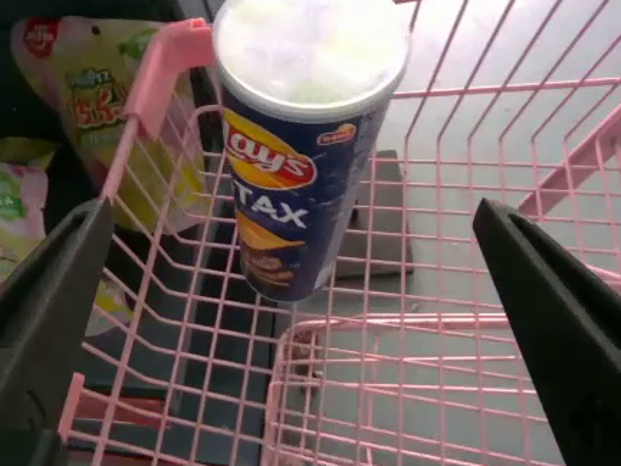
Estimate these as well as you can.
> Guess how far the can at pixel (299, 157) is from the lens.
7.5 inches
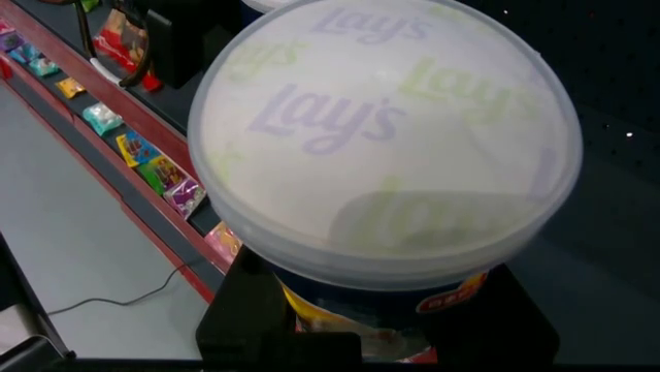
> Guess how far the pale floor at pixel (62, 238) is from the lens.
51.7 inches
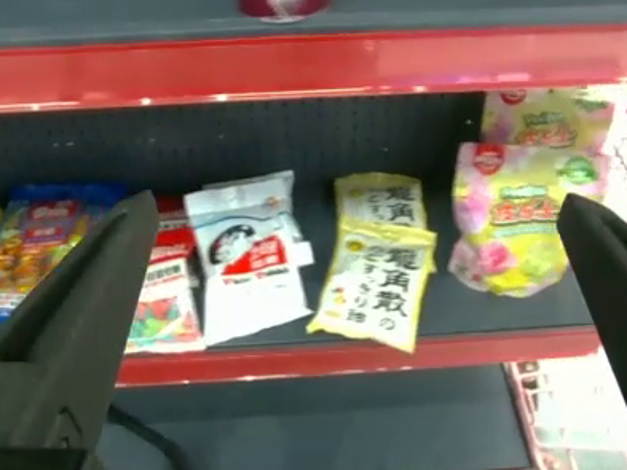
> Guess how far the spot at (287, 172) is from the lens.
31.9 inches
